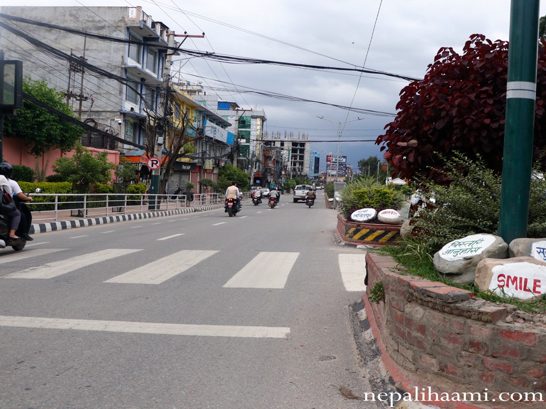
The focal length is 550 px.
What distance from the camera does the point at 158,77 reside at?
150ft

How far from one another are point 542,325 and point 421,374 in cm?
82

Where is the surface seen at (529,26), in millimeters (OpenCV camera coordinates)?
(1846, -1281, 3913)

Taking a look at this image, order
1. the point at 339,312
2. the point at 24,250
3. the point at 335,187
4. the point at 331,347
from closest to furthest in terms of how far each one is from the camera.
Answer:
the point at 331,347
the point at 339,312
the point at 24,250
the point at 335,187

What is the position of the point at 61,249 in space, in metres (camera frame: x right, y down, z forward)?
(-4.19, 0.90, 11.09)

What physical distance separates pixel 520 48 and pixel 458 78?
1436 mm

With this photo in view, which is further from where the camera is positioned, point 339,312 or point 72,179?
point 72,179

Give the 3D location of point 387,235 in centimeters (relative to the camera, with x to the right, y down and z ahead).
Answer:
(268, 73, 1288)

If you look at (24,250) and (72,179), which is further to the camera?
(72,179)

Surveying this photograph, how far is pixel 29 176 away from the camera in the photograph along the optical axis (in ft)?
91.3

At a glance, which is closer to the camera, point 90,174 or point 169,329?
point 169,329

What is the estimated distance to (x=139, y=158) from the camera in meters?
44.1

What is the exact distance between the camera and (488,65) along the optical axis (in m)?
5.11

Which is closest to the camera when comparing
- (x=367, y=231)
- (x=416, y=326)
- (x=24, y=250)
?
(x=416, y=326)

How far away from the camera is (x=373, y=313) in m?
5.14

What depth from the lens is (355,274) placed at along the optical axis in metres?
8.70

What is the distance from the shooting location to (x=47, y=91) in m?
31.0

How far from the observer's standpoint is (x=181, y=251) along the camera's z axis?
11.0 metres

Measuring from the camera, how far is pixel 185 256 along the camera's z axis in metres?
10.3

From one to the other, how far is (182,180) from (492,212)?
55845 mm

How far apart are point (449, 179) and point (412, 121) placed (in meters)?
0.69

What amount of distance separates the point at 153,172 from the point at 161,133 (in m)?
3.39

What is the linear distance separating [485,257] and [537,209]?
0.98m
